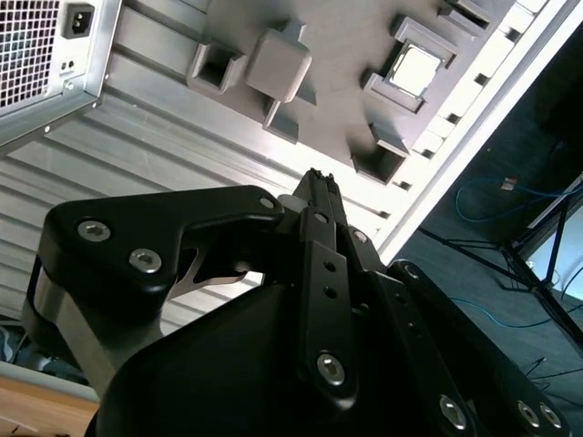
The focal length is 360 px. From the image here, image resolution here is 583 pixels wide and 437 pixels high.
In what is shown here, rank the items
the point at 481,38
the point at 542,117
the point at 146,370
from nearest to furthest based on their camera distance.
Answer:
1. the point at 146,370
2. the point at 481,38
3. the point at 542,117

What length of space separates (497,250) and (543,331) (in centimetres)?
73.2

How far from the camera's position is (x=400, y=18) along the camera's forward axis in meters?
0.291

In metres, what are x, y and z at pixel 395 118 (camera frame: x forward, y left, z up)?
(0.333, -0.098, 0.091)

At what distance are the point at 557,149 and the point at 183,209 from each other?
1.470 metres

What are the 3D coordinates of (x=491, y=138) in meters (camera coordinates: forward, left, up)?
(1.206, -0.678, 0.263)

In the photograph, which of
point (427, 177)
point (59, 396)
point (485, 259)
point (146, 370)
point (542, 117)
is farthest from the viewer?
point (485, 259)

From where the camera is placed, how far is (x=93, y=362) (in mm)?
69

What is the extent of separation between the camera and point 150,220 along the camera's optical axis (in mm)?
86

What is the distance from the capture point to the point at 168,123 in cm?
35.0

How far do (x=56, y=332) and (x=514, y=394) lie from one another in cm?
10.7

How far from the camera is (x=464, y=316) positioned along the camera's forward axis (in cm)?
10.5

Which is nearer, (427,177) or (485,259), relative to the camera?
(427,177)

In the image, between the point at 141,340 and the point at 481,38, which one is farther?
the point at 481,38

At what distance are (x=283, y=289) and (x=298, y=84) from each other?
13.3 centimetres

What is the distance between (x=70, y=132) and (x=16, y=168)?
8.3 cm

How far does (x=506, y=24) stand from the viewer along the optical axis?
0.971ft

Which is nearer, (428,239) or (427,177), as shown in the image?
(427,177)

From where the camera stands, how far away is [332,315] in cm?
7.8

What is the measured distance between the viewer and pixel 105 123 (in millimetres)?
351

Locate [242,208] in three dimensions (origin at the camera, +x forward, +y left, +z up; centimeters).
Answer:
(10.6, 1.4, 0.2)

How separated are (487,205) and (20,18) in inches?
56.99

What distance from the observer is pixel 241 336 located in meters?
0.071
